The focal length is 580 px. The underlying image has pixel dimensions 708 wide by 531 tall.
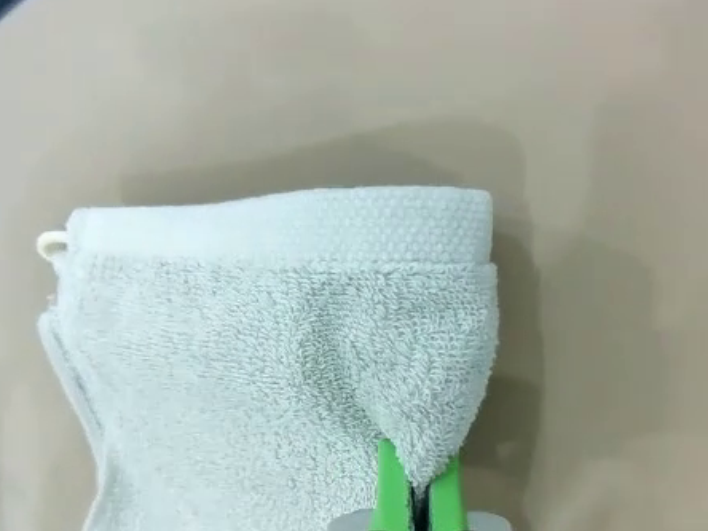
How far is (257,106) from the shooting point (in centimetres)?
19.9

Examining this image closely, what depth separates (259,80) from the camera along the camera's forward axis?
19.8 cm

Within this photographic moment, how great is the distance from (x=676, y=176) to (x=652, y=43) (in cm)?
3.8

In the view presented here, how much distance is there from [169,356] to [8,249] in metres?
0.183

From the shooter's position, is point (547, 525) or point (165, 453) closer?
point (547, 525)

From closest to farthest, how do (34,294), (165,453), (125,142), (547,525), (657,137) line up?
(657,137), (547,525), (165,453), (125,142), (34,294)

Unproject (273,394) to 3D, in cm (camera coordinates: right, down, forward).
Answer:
(-2.2, 3.4, 15.3)

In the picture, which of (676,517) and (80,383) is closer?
(676,517)

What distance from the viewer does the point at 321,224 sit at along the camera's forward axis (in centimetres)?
14.0

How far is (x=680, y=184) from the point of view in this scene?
0.454 feet

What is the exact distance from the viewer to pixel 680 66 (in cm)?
13.5

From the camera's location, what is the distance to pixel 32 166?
0.267 meters

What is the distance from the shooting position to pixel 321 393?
14.6 cm

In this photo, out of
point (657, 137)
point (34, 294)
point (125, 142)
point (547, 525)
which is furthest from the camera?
point (34, 294)

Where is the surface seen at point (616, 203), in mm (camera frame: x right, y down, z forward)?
(71, -18, 147)

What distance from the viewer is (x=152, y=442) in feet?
0.612

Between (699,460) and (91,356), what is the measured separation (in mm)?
200

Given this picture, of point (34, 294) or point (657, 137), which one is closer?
point (657, 137)

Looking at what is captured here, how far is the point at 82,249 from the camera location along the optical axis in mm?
188

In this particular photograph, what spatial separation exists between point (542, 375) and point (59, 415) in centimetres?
24.3

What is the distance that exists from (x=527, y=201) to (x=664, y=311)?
1.95 inches

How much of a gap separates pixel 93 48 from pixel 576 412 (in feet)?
0.822

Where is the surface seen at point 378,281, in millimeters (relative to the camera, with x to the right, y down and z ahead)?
(6, 4, 134)
